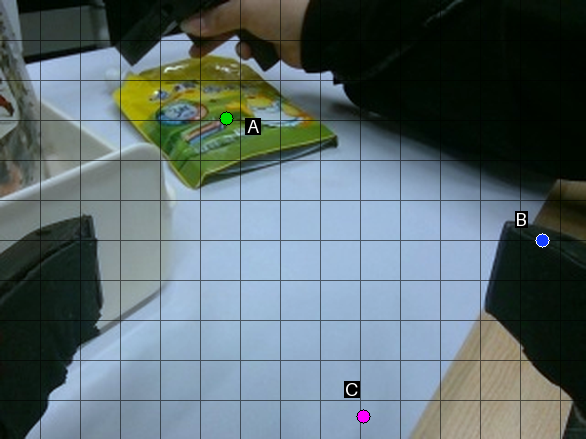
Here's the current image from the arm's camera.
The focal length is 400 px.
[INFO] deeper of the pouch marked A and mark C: the pouch marked A
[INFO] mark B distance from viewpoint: 3.2 inches
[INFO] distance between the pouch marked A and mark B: 10.6 inches
